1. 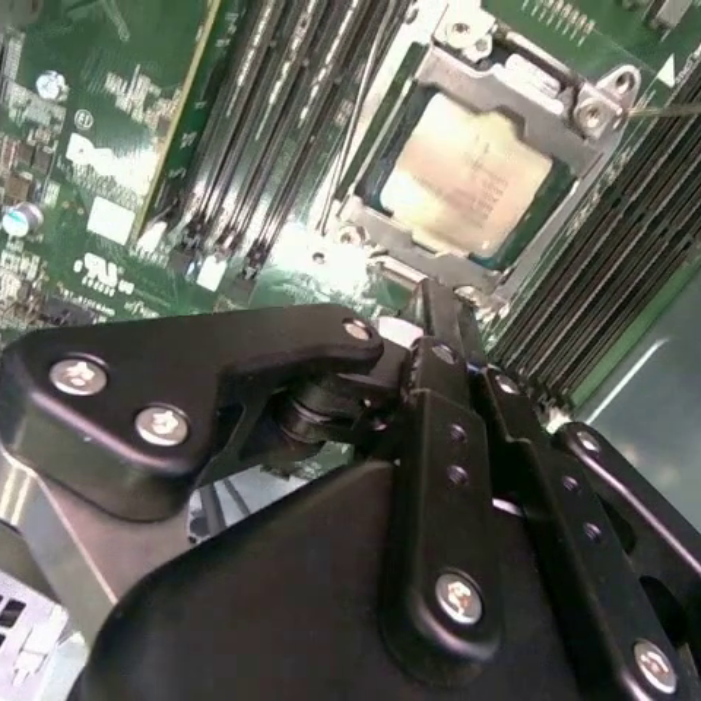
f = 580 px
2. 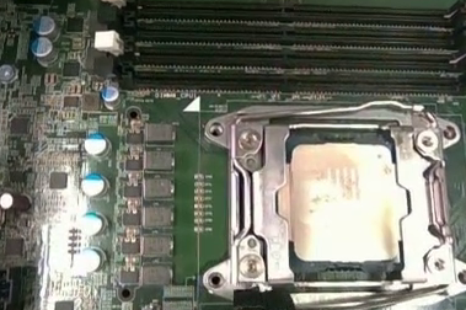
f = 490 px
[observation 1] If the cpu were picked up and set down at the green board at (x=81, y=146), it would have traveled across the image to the left.
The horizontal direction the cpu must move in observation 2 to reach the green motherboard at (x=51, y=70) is left.
